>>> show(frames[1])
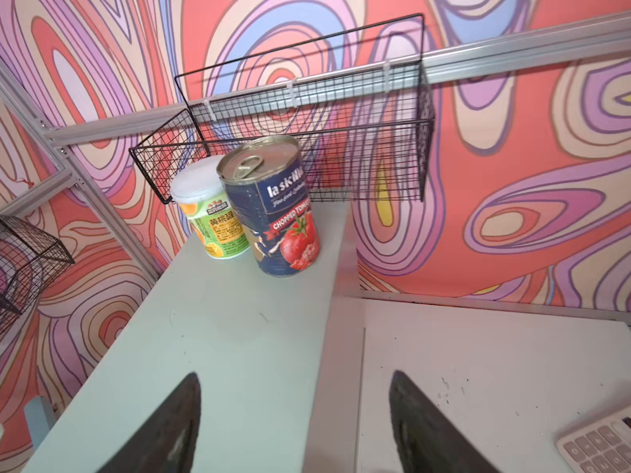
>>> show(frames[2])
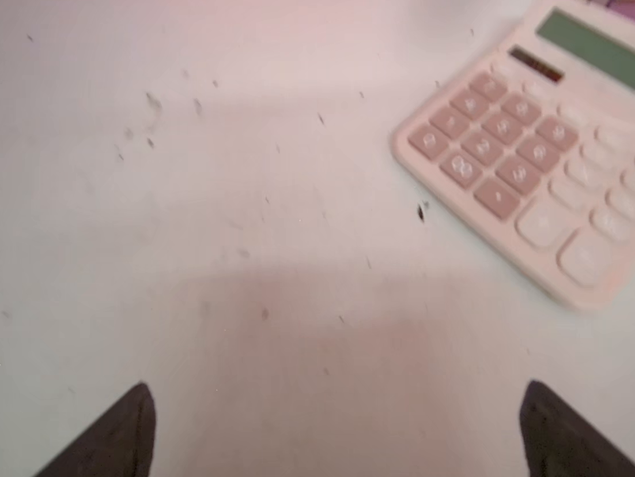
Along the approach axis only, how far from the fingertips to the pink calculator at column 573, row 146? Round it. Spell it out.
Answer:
five inches
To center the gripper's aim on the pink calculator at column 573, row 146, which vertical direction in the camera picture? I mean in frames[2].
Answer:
up
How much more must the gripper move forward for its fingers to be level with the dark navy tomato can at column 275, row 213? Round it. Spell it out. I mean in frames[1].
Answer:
six inches
